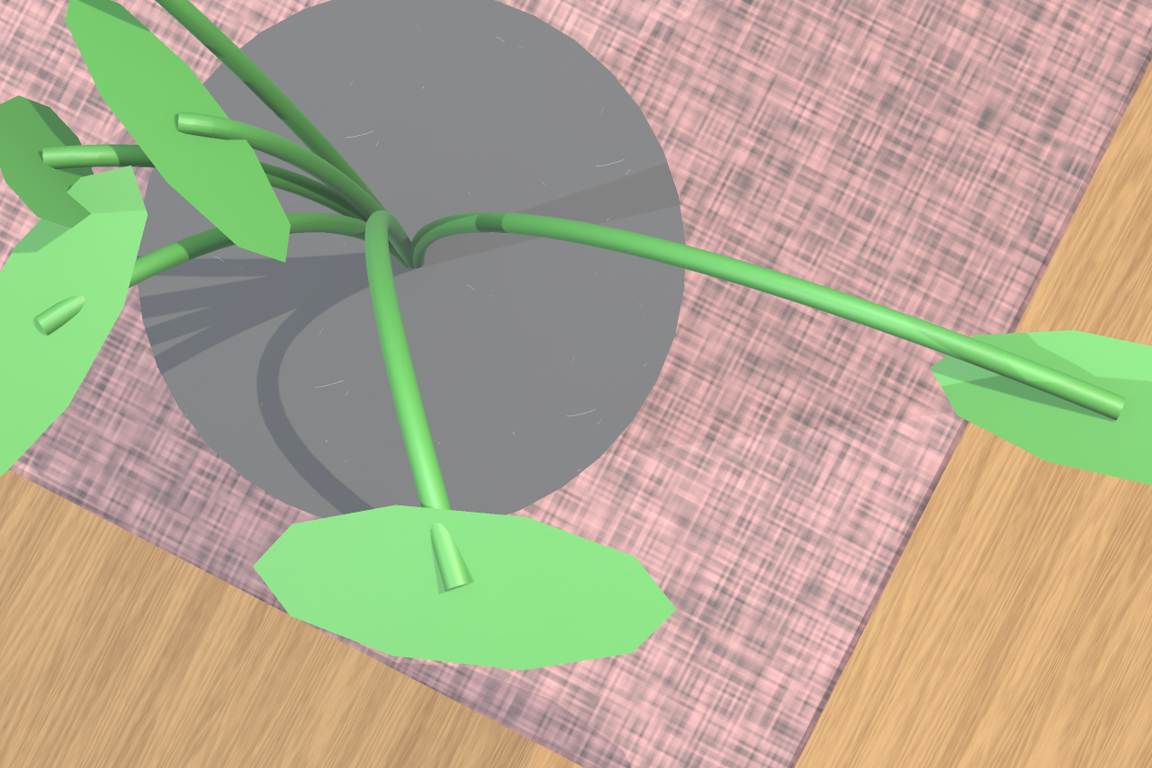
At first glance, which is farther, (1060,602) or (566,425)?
(1060,602)

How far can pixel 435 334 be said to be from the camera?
679 mm

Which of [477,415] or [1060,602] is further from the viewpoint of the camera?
[1060,602]

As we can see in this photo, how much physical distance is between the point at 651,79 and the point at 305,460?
0.612ft

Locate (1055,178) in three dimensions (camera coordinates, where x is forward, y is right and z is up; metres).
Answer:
(0.802, 0.136, 0.058)

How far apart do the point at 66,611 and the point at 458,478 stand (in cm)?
76.3

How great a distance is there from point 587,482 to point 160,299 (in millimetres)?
162

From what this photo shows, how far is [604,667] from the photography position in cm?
79.1

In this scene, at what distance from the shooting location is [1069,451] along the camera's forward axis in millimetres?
455

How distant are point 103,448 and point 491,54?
187 millimetres

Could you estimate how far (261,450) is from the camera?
26.63 inches

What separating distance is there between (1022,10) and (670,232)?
0.178 metres

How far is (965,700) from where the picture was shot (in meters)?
1.395

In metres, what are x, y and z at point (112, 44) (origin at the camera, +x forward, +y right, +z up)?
(0.500, -0.082, 0.060)

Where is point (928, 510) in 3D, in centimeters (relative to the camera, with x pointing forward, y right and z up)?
(140.2, 17.5, -6.3)

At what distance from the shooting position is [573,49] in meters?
0.684

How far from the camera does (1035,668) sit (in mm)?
1396

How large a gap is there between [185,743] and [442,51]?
0.772 m

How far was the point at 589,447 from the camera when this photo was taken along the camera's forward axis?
676mm

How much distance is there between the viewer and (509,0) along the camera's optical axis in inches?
31.73
